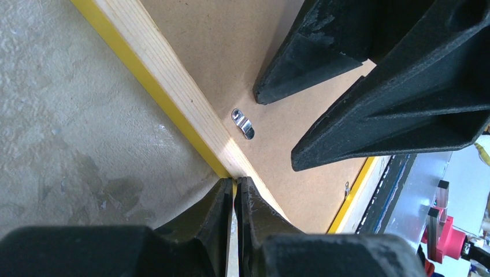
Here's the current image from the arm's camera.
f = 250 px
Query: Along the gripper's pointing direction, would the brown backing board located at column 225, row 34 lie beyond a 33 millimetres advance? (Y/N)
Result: Y
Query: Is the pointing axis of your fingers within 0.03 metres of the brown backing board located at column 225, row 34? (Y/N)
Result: N
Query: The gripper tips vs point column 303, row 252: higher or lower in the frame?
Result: higher
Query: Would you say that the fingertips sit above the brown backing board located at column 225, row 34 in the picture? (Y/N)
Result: N
